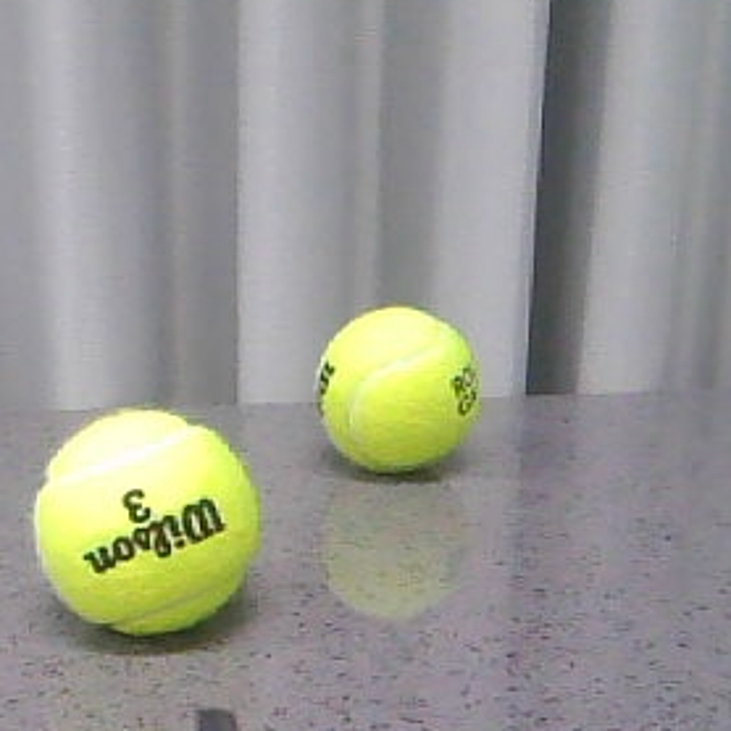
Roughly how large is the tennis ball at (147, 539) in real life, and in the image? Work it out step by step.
Physical size ≈ 6.7 cm
Edge pixels: (147, 411), (147, 635)
Size in pixels = 635 - 411 = 224 px
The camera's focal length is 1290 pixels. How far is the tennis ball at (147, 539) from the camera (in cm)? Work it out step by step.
Distance from the camera = focal length * physical size / size in pixels = 1290 * 6.7 / 224 = 38.6 cm
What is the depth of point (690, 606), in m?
0.406
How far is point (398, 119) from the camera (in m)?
0.644
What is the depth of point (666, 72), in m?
0.614
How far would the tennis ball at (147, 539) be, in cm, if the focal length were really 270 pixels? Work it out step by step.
Distance from the camera = focal length * physical size / size in pixels = 270 * 6.7 / 224 = 8.1 cm
